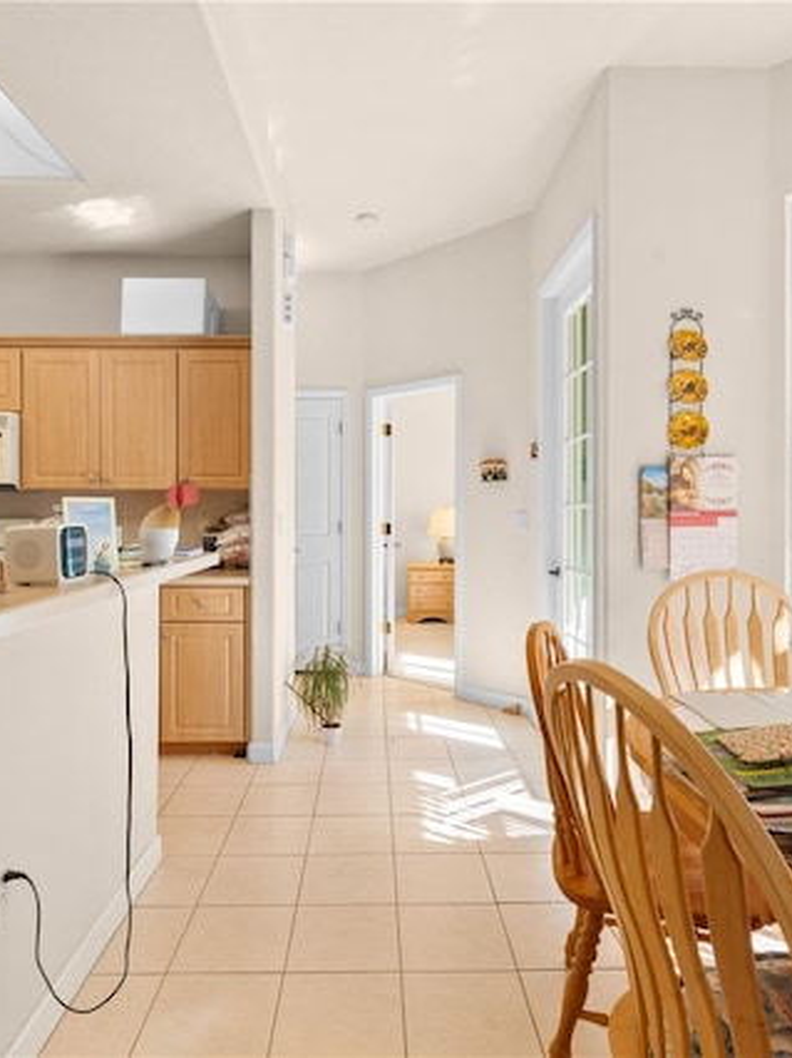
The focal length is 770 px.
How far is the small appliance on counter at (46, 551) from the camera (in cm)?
166.0
